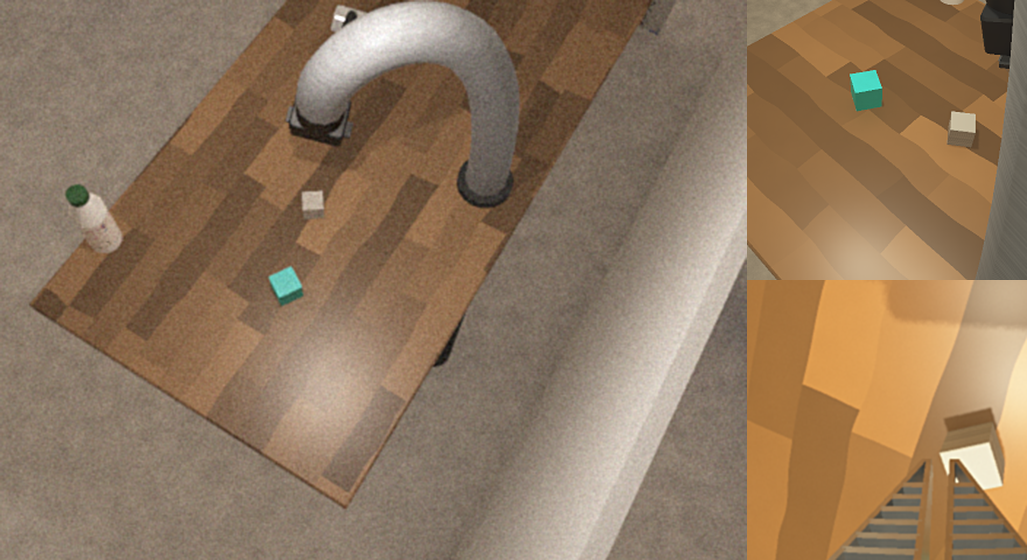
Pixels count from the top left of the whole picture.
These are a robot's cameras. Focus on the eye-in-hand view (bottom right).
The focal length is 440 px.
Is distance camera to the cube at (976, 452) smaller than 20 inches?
Yes.
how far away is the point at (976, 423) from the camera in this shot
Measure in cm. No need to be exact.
It's about 29 centimetres away.
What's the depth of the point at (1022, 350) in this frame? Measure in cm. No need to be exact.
Looks like 26 centimetres.
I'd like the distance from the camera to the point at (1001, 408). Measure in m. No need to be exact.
The depth is 0.28 metres.
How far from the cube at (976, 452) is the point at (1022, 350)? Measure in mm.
Just about 70 millimetres.
